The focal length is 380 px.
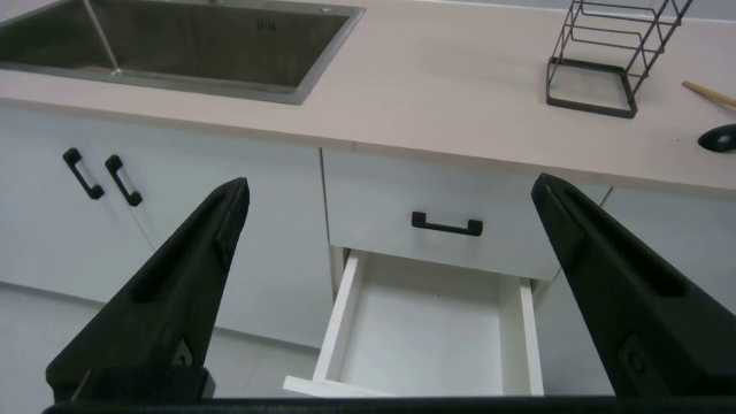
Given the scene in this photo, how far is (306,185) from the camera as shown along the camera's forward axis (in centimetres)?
56.2

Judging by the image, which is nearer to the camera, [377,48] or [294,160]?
[294,160]

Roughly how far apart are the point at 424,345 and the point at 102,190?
650mm

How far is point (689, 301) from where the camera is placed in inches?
3.05

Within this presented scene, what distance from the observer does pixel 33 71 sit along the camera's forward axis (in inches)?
23.85

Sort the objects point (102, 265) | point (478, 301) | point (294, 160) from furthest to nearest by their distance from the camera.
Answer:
point (102, 265), point (478, 301), point (294, 160)

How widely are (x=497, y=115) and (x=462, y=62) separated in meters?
0.180

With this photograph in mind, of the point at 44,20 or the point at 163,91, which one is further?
the point at 44,20

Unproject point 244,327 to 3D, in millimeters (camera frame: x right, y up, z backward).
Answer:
(-306, -281, -943)

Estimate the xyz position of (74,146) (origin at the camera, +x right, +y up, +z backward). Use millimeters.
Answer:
(-471, 109, -606)

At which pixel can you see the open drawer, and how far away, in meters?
[432,334], 0.734 meters

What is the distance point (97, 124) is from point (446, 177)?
51.6 cm

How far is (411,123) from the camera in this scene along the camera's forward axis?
50.7 centimetres

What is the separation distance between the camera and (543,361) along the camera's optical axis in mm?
797

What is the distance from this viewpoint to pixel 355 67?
630 mm

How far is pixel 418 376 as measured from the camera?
2.240ft

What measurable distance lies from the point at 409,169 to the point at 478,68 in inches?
10.46

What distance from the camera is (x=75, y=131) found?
58.0 cm
